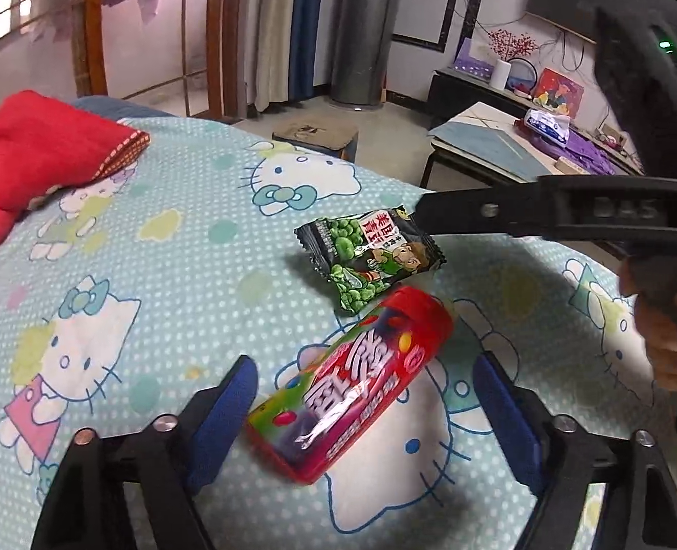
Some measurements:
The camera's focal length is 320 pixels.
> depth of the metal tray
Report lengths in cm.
not in this picture
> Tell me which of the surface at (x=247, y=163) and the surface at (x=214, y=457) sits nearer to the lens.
surface at (x=214, y=457)
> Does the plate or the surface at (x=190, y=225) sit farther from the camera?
not visible
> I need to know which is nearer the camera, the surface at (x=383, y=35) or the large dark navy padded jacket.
not in frame
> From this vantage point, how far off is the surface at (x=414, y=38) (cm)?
174.5
